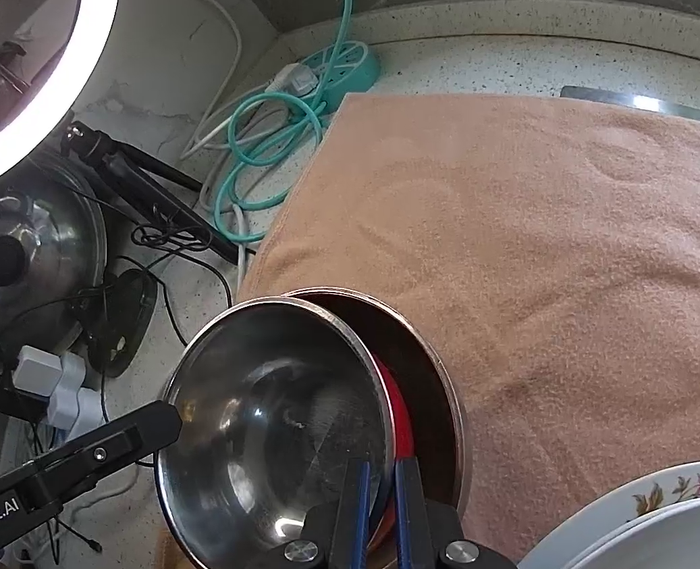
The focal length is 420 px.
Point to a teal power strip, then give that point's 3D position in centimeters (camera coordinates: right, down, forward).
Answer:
(345,68), at (-0.9, -24.2, 42.0)

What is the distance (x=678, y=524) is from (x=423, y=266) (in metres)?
0.190

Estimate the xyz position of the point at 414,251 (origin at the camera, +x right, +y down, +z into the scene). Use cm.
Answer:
(3.9, -2.0, 25.3)

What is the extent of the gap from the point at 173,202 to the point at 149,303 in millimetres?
139

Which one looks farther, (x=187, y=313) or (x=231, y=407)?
(x=187, y=313)

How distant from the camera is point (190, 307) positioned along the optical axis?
397 mm

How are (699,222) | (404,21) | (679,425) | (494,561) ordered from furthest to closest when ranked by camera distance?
(404,21) > (699,222) > (679,425) > (494,561)

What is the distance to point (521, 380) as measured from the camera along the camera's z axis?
0.615 feet

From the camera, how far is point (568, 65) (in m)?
0.322

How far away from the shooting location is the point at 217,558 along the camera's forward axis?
0.138m

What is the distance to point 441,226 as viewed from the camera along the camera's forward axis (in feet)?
0.829

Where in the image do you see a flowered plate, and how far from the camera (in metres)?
[682, 484], 0.111 metres

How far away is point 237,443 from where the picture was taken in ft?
0.562

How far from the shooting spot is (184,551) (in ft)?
0.448

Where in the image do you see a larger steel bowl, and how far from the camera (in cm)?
(433, 365), 13.7 cm

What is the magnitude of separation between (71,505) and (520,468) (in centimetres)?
50.7

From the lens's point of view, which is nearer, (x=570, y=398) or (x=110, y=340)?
(x=570, y=398)

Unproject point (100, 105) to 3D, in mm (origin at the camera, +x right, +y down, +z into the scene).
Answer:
(-271, -209, 369)

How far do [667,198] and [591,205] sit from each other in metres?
0.050

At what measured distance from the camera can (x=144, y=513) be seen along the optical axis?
0.313 meters
